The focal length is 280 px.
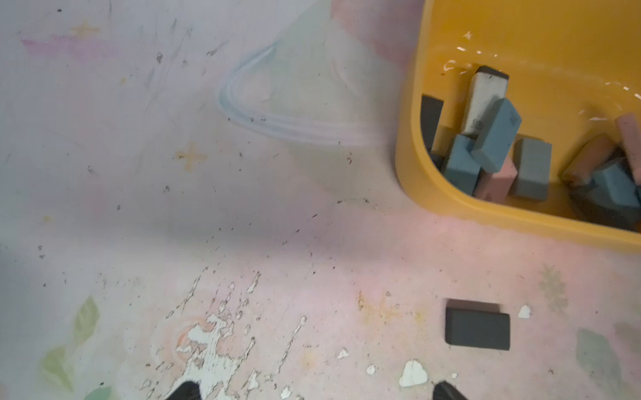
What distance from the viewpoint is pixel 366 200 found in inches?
8.90

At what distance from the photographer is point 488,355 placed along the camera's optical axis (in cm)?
20.8

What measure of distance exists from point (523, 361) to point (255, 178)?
0.244 metres

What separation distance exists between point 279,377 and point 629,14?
34.6 centimetres

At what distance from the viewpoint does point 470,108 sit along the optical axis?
21.9 centimetres

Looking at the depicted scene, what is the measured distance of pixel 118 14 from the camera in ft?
0.804

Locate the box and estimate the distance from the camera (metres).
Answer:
(578, 40), 0.230 metres

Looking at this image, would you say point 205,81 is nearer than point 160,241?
No

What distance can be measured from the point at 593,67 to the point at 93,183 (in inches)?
16.29

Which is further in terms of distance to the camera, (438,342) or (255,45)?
(255,45)

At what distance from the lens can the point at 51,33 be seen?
0.782 ft

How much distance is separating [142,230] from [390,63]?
23.8 cm

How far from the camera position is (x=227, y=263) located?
210 mm

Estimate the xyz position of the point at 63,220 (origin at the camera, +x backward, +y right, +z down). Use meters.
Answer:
(-0.210, -0.191, 0.014)

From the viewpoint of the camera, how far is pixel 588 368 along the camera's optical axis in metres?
0.212

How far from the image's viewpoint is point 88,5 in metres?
0.245

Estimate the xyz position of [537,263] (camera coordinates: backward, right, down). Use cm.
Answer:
(-22.5, 17.3, 4.8)
